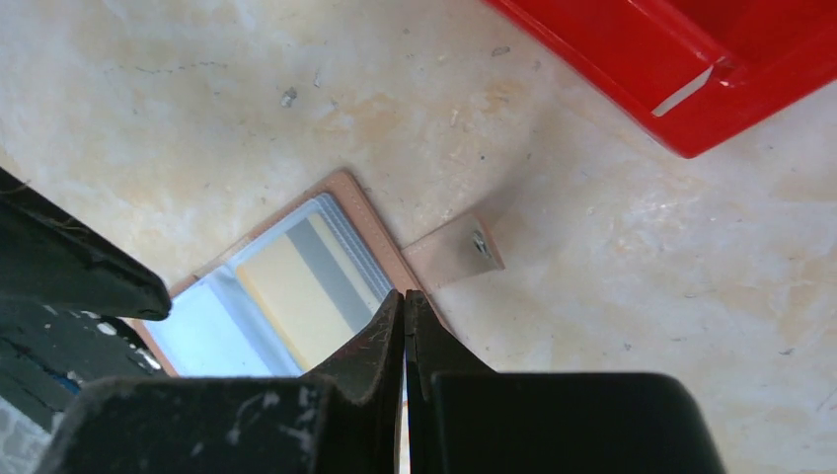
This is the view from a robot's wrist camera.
the grey strip at (306, 241) distance from fingertips ... 5.6 cm
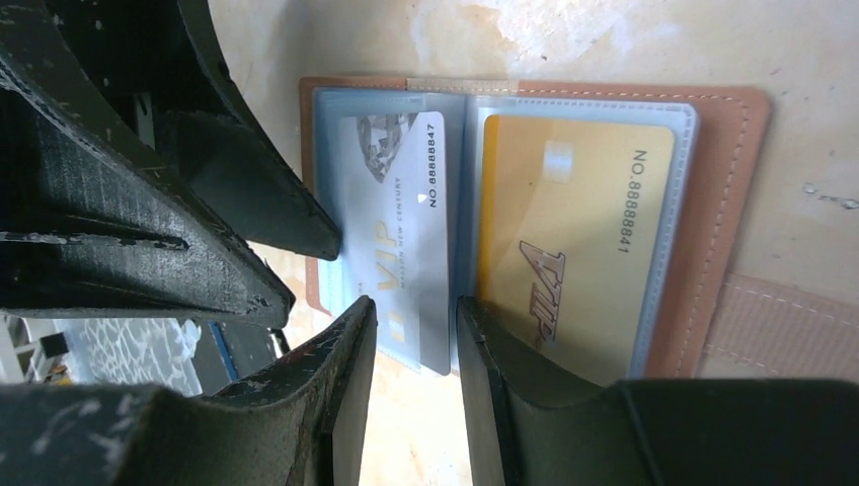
the thin card at (573, 172) distance from fingertips ... 6.7 cm
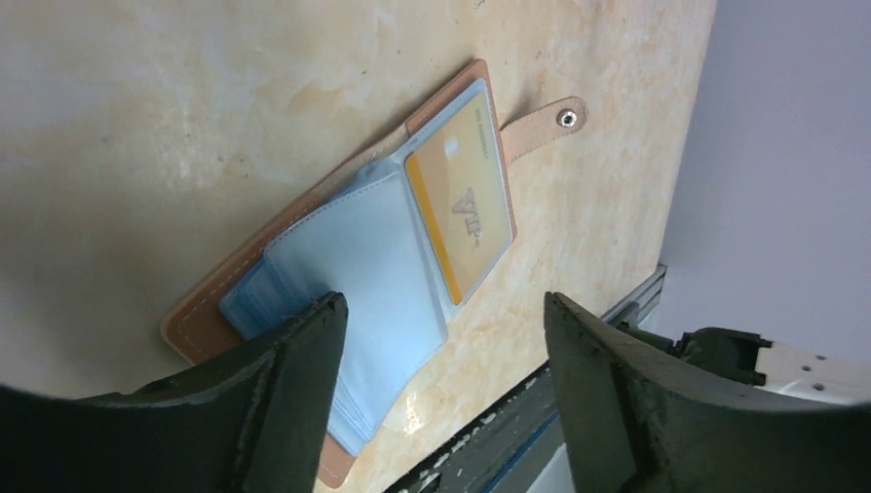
the card holder at (197, 333) distance from fingertips ... 7.3 cm
